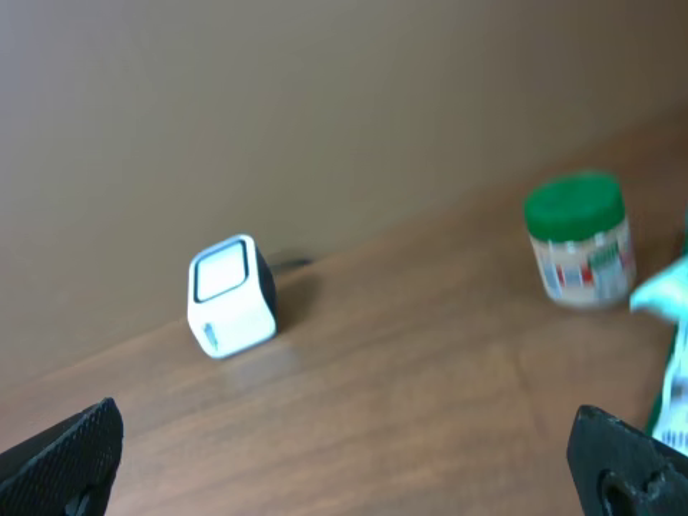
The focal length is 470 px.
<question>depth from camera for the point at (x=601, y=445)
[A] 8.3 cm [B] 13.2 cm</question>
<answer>A</answer>
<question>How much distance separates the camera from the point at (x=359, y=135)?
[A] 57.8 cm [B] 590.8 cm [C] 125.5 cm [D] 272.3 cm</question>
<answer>A</answer>
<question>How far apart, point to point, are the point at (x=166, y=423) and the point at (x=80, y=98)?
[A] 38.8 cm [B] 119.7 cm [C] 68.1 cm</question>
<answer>A</answer>
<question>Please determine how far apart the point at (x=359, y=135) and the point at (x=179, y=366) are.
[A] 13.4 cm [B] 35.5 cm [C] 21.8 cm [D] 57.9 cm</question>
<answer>B</answer>
